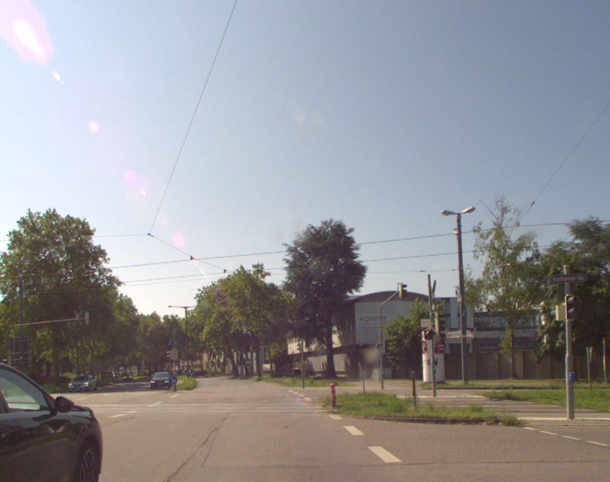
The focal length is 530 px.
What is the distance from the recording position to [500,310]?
41.5 m

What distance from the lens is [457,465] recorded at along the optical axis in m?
7.35

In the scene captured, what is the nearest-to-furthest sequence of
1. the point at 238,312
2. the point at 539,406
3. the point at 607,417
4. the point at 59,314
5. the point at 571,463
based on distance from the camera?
1. the point at 571,463
2. the point at 607,417
3. the point at 539,406
4. the point at 59,314
5. the point at 238,312

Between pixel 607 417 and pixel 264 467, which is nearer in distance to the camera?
pixel 264 467

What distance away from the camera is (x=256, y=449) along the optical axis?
905 cm

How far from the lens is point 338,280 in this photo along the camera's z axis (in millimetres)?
58388

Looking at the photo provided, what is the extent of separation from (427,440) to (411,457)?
1.78 m

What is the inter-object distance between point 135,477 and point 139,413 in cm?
1148

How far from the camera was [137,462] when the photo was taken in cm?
789

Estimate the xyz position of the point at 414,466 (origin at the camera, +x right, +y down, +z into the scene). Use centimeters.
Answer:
(159, 320, 737)

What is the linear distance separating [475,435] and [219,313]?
187 feet

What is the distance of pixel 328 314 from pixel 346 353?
585 cm

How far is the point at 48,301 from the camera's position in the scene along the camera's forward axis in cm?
4772

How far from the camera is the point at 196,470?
7.17 m

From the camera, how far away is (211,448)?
9071mm

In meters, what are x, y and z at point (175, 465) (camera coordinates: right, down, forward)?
(-1.98, 3.34, 7.51)

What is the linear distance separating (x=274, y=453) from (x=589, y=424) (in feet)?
24.5

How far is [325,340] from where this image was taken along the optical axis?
57.8m

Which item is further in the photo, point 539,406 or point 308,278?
point 308,278

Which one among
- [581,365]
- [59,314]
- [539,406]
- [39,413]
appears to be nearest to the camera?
[39,413]

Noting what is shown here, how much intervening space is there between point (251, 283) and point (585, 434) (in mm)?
47230

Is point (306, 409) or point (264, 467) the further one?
point (306, 409)

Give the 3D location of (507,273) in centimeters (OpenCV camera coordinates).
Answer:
(1517, 257, 4184)
